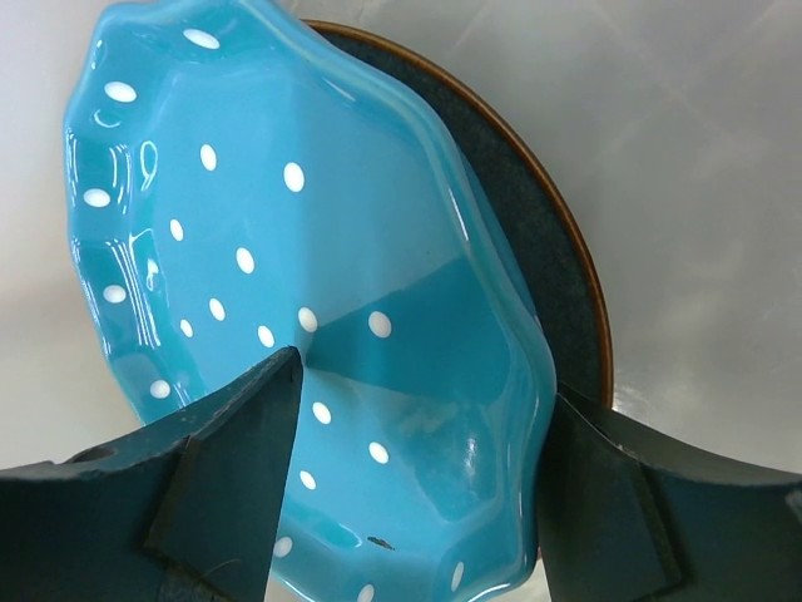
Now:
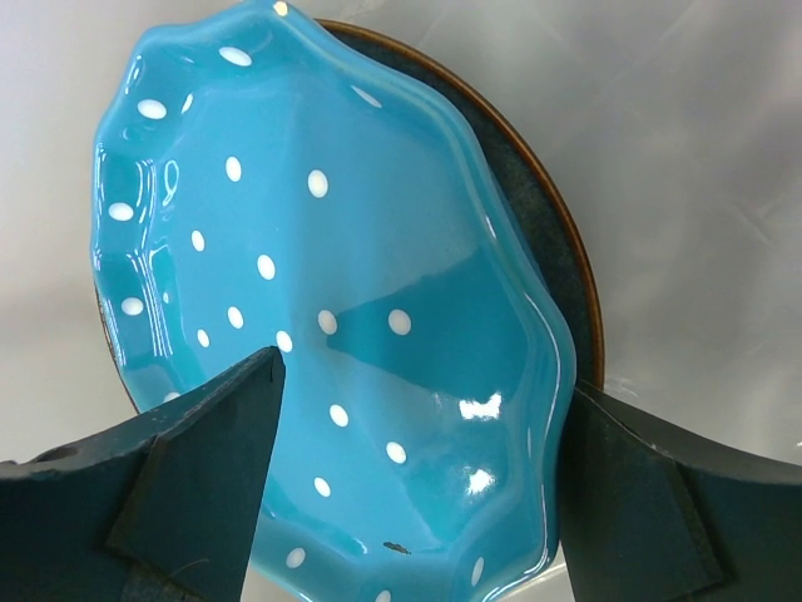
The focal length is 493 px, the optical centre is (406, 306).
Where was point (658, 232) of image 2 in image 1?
[718, 249]
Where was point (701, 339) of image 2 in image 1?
[759, 366]
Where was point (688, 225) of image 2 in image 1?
[753, 242]
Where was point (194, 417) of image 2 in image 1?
on the gripper
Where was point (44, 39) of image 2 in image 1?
[56, 19]
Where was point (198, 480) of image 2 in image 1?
on the gripper
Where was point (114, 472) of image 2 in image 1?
on the gripper
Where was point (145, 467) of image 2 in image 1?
on the gripper
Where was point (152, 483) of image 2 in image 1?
on the gripper
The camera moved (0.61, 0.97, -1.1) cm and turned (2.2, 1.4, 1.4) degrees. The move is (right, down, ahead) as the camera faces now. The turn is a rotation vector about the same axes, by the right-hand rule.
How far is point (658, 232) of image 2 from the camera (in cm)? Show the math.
In image 1: (718, 249)
Lens distortion: small
Without the rotation = (718, 249) rotated by (-2.2, -1.4, -1.4) degrees = (699, 262)
Parallax in x = 699 − 658 = 41 px
Pixels from centre = 699 − 406 = 293 px
Depth = (focal length × move right − pixels from centre × move ahead) / parallax = (493 × 0.61 − 293 × (-1.1)) / 41 = (300.73 − (-322.3)) / 41 = 623.03 / 41 = 15.2 cm
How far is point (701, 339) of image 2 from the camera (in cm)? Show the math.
In image 1: (759, 366)
Lens distortion: small
Without the rotation = (759, 366) rotated by (-2.2, -1.4, -1.4) degrees = (744, 376)
Parallax in x = 744 − 701 = 43 px
Pixels from centre = 744 − 406 = 338 px
Depth = (focal length × move right − pixels from centre × move ahead) / parallax = (493 × 0.61 − 338 × (-1.1)) / 43 = (300.73 − (-371.8)) / 43 = 672.53 / 43 = 15.6 cm
